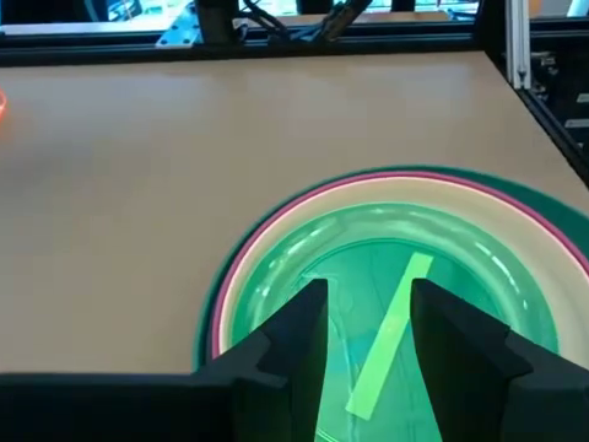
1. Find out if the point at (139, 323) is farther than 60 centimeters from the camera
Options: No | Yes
No
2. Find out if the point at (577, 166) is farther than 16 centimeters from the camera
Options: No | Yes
Yes
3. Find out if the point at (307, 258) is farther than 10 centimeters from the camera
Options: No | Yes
Yes
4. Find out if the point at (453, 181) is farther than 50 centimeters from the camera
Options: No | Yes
No
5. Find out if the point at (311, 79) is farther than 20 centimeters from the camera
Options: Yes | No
Yes
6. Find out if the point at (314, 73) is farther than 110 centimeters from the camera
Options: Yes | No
No
